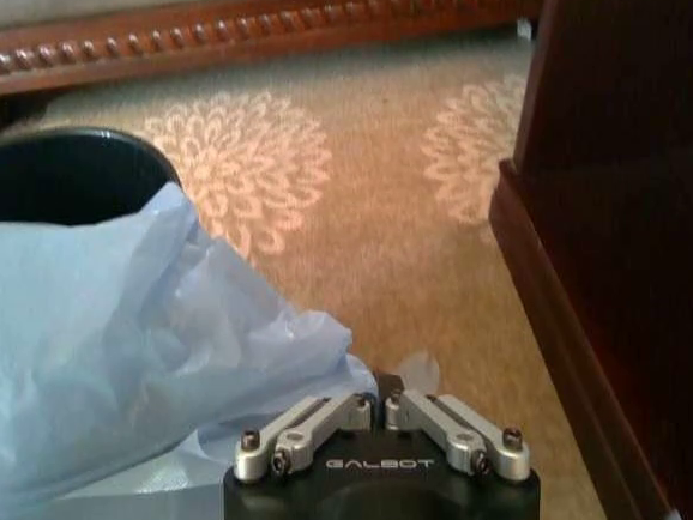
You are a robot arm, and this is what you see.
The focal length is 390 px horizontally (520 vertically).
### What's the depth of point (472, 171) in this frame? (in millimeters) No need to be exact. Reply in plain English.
Point (472, 171) has a depth from the camera of 616 mm.

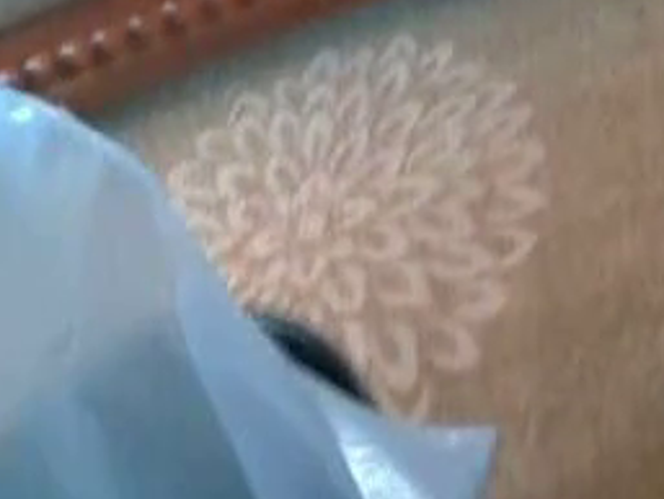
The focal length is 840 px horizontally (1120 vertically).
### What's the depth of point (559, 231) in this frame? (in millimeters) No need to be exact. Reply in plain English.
Point (559, 231) has a depth from the camera of 681 mm.

